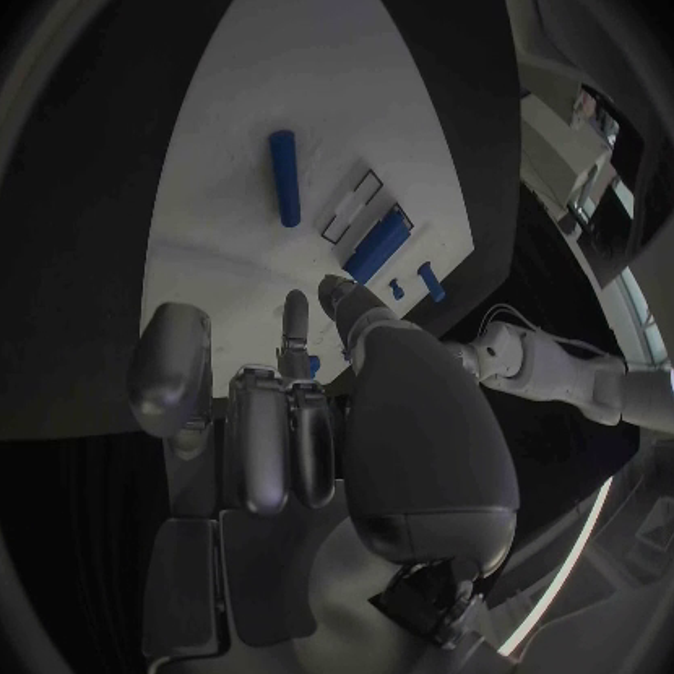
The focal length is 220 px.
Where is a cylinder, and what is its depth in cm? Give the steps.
Location: (285, 177)
Edges: (280, 130), (292, 227)
Apparent size = √((292 − 280)² + (227 − 130)²) = 98 px
True size ≈ 5.4 cm
Distance from the camera = focal length × true size ÷ apparent size = 220 × 5.4 ÷ 98 = 12.1 cm
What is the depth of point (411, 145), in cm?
13.8
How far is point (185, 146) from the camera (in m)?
0.082
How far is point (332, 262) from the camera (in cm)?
20.9
